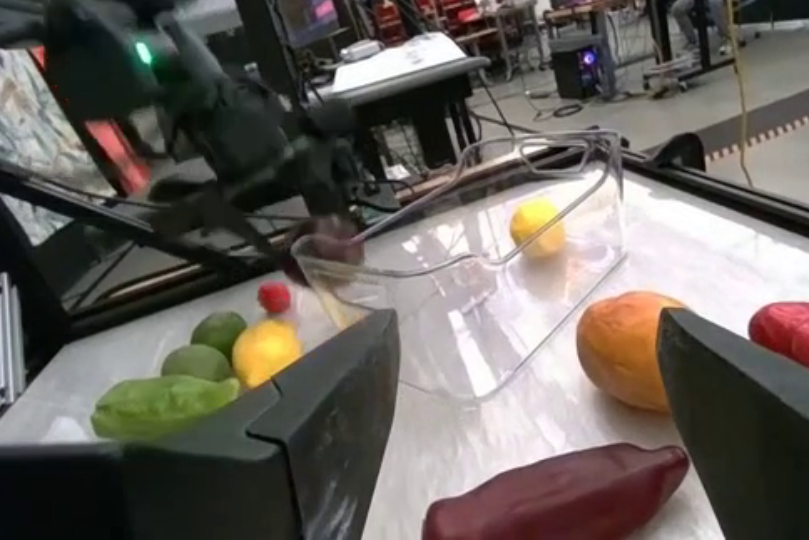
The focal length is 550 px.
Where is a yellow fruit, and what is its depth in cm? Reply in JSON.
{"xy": [268, 350], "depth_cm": 42.4}
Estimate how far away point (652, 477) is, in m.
0.242
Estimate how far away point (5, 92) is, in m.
3.209
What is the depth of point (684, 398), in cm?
9.5
